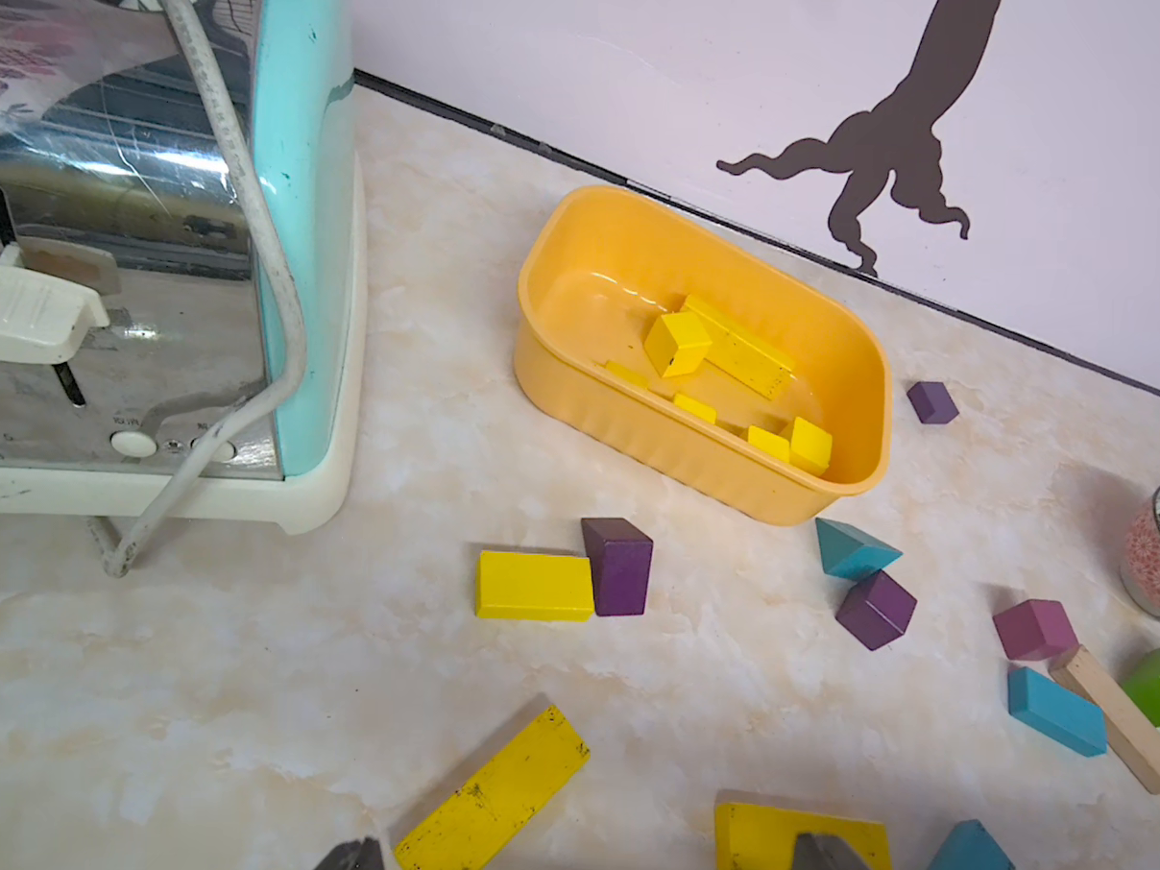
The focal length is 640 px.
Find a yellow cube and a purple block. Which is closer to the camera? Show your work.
Yellow cube: pixel (470, 828), depth ≈ 27.1 cm
Purple block: pixel (616, 543), depth ≈ 34.4 cm
Comparison: 27.1 < 34.4
Answer: yellow cube
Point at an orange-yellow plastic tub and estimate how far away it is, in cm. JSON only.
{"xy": [616, 263], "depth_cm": 46.8}
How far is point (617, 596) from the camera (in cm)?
35.2
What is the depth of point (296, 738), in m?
0.280
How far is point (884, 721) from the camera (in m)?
0.379
